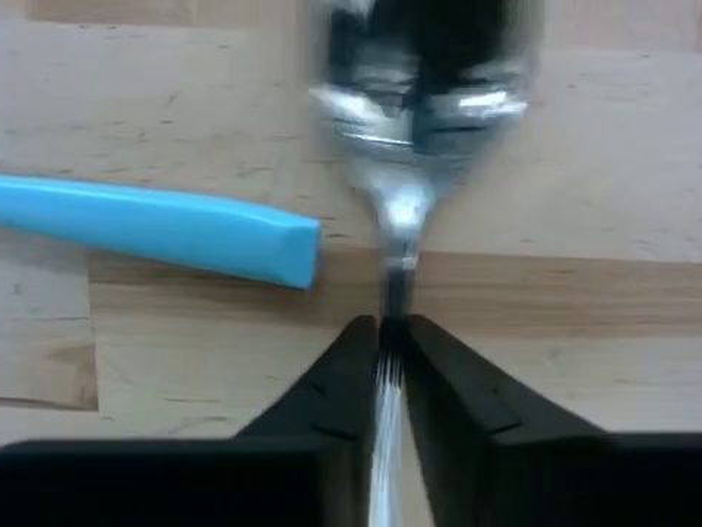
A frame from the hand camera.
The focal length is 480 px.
[request] Estimate the distance that separates the silver spoon at column 421, row 79 and the blue-handled spoon at column 108, row 220. (in m)
[reply] approx. 0.07 meters
[request] In the actual world, the spot at pixel column 419, row 155 is how far from the spot at pixel column 37, row 477? (in m)
[reply] approx. 0.08 meters
[request] I want to know how far the silver spoon at column 421, row 79 is from the camera. (in m)
[reply] approx. 0.10 meters
[request] Give the depth of the blue-handled spoon at column 108, row 220 relative to the camera. (in m)
[reply] approx. 0.10 meters
[request] the depth at the spot at pixel column 480, row 174? (in m)
[reply] approx. 0.10 meters
